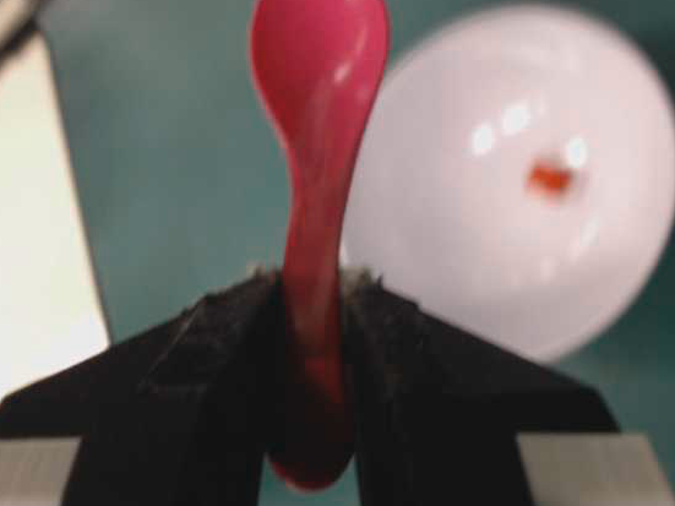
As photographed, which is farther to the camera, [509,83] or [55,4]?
[55,4]

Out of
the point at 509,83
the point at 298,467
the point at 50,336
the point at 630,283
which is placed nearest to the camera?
the point at 298,467

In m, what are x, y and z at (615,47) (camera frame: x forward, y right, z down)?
(0.309, 0.107, -0.079)

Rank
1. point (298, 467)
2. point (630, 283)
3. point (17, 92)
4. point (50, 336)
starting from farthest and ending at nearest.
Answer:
1. point (17, 92)
2. point (50, 336)
3. point (630, 283)
4. point (298, 467)

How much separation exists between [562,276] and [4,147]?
1.979ft

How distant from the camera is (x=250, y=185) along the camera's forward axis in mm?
521

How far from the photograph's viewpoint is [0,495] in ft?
0.239

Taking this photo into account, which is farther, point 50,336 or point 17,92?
point 17,92

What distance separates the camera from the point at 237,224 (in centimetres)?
52.3

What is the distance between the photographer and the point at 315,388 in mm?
152

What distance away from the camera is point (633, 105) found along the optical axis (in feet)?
1.036

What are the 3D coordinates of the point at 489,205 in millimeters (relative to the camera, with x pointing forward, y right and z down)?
(384, 73, -23)

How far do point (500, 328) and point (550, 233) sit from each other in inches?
2.13

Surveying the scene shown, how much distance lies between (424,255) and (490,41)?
10.2 centimetres

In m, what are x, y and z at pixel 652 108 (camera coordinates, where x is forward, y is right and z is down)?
(0.303, 0.119, -0.055)

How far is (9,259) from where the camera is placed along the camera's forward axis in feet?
2.342

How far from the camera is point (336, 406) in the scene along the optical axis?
149 mm

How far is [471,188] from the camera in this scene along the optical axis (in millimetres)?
388

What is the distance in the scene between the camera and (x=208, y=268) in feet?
1.750

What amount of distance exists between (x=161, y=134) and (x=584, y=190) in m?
0.350

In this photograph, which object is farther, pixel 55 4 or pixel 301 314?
pixel 55 4

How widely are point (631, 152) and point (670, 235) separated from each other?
41 millimetres

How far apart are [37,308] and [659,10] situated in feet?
1.720
